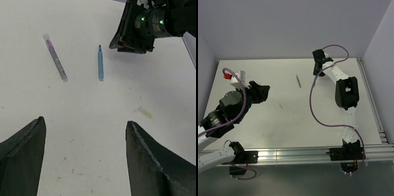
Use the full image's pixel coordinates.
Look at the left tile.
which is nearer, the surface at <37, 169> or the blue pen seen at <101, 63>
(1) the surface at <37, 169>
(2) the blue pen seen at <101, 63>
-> (1) the surface at <37, 169>
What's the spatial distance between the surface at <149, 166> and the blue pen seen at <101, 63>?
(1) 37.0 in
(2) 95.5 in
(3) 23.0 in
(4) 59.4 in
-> (3) 23.0 in
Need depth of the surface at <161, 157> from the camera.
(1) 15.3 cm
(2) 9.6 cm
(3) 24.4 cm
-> (2) 9.6 cm
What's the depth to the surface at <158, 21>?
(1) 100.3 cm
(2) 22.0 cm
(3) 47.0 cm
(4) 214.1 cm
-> (3) 47.0 cm
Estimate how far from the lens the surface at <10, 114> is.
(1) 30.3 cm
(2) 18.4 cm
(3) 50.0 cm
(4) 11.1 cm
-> (3) 50.0 cm
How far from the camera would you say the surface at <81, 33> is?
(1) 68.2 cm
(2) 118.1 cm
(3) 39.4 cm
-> (1) 68.2 cm
